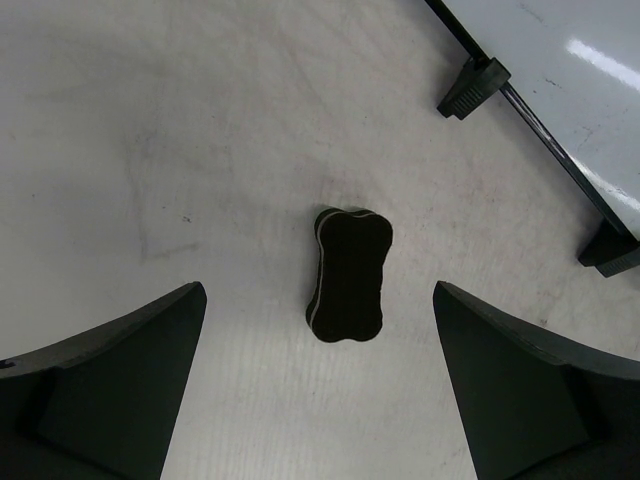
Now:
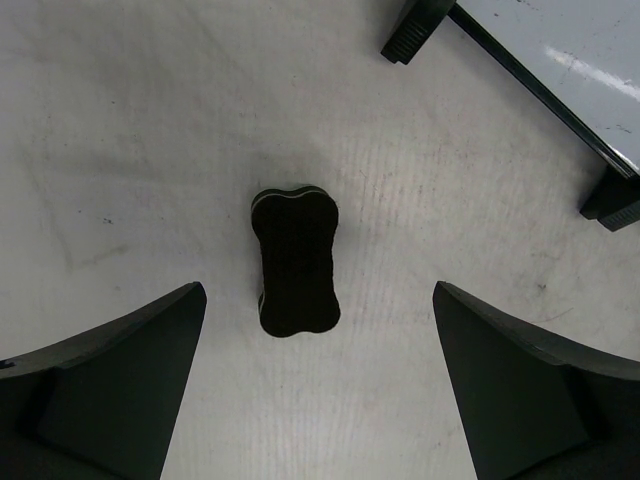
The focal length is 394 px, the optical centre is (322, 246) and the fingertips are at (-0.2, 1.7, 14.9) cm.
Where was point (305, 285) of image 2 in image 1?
[356, 295]
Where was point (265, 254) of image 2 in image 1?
[327, 264]
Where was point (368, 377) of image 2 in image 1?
[390, 391]
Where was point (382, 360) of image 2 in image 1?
[405, 376]
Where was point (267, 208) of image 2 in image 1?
[336, 223]
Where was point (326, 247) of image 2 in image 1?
[379, 264]
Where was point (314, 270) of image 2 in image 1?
[365, 283]
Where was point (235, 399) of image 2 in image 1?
[269, 402]
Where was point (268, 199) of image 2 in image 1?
[338, 215]
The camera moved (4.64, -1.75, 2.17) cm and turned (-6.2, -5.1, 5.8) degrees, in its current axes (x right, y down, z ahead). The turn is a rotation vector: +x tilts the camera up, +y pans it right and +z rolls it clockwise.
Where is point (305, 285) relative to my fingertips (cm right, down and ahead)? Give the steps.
Same point in image 1: (356, 295)
Lens distortion: small
Corrected for the turn = (356, 295) rotated by (6.2, 5.1, -5.8) degrees = (394, 247)
Shift in x = 394 - 305 = 89 px
Pixels from centre = 394 - 322 = 72 px
Depth = (focal length · move right - pixels from centre · move ahead) / shift = (394 · 4.64 - 72 · 2.17) / 89 = (1828.16 - 156.24) / 89 = 1671.92 / 89 = 18.8 cm
Right of the camera = (x - centre x) · depth / focal length = (305 - 322) · 18.8 / 394 = -0.8 cm
Down from the camera = (y - centre y) · depth / focal length = (285 - 246) · 18.8 / 394 = 1.9 cm
From the fingertips = (right, down, depth) - fingertips = (-0.8, 1.9, 18.8) - (-0.2, 1.7, 14.9) = (-0.6, 0.2, 3.9) cm
Between the fingers? no
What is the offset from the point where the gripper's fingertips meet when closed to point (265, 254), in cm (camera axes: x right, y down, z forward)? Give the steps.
Same point in image 1: (327, 264)
Lens distortion: small
Corrected for the turn = (327, 264) rotated by (6.2, 5.1, -5.8) degrees = (362, 219)
Shift in x = 362 - 265 = 97 px
Pixels from centre = 362 - 322 = 40 px
Depth = (focal length · move right - pixels from centre · move ahead) / shift = (394 · 4.64 - 40 · 2.17) / 97 = (1828.16 - 86.8) / 97 = 1741.36 / 97 = 18.0 cm
Right of the camera = (x - centre x) · depth / focal length = (265 - 322) · 18.0 / 394 = -2.6 cm
Down from the camera = (y - centre y) · depth / focal length = (254 - 246) · 18.0 / 394 = 0.4 cm
From the fingertips = (right, down, depth) - fingertips = (-2.6, 0.4, 18.0) - (-0.2, 1.7, 14.9) = (-2.4, -1.3, 3.1) cm
Between the fingers? no
